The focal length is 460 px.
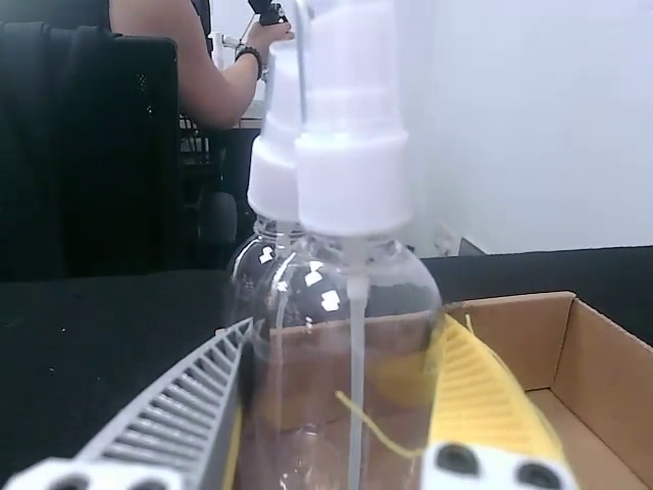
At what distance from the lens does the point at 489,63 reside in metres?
1.197

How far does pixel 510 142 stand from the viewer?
1.147 m

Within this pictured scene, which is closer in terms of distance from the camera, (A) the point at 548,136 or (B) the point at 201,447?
(B) the point at 201,447

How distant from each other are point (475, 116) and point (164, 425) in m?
1.337

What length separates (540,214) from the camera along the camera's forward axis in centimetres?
106.5

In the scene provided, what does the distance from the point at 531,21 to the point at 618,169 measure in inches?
16.15

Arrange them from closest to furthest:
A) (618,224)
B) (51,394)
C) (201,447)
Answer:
(201,447) < (51,394) < (618,224)

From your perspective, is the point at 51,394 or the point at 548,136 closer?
the point at 51,394

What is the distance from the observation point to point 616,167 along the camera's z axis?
0.850m

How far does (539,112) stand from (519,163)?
0.130m

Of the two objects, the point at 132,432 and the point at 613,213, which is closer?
the point at 132,432

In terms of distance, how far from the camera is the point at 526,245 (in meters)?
1.123

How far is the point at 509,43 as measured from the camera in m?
1.115

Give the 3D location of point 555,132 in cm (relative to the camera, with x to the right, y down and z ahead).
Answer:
(51.2, -22.7, 99.4)

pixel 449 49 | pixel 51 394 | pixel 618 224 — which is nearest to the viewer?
pixel 51 394

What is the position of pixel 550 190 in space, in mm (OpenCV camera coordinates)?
(517, -107, 1025)

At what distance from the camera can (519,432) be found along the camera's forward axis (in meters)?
0.085

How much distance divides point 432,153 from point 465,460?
5.082 feet

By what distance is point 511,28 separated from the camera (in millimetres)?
1101

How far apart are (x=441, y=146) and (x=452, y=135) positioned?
0.075 meters

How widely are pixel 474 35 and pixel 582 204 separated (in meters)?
0.574

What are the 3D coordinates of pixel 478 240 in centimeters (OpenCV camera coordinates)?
(46.7, 0.4, 133.2)

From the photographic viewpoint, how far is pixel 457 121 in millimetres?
1375
